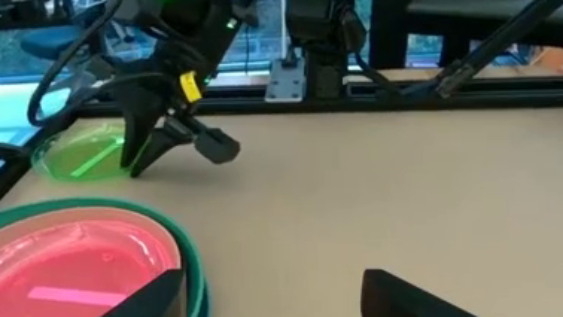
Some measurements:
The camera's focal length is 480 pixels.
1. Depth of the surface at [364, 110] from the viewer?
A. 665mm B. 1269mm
A.
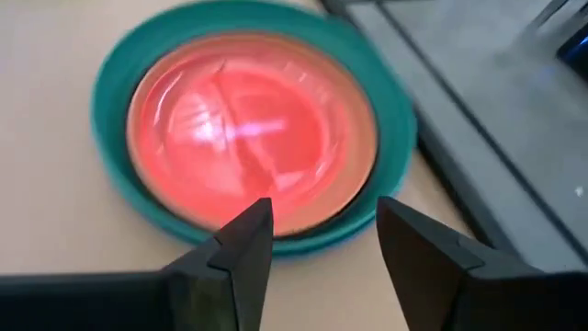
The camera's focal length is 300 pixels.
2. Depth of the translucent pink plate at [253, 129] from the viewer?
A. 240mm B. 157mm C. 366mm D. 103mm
A.
